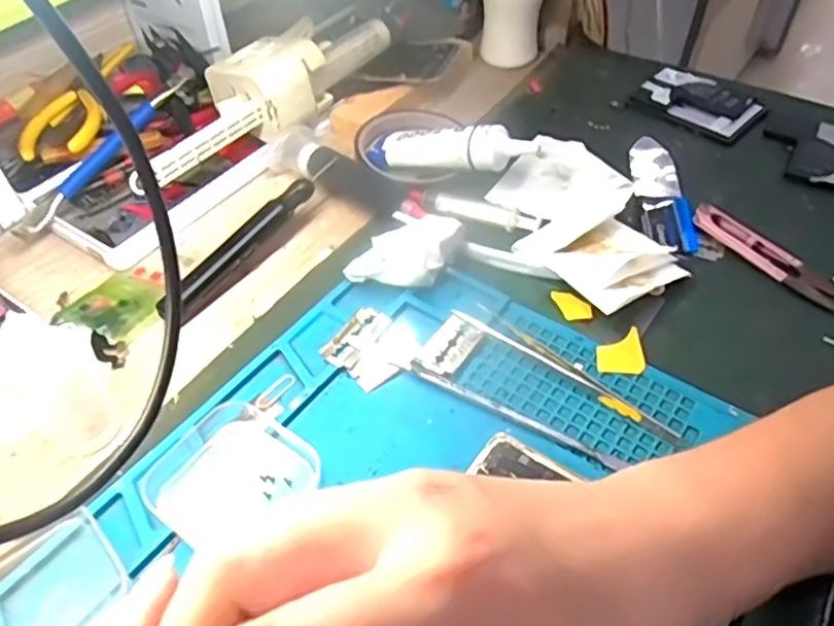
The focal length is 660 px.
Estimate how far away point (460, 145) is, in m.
0.436
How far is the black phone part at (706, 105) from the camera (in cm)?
51.8
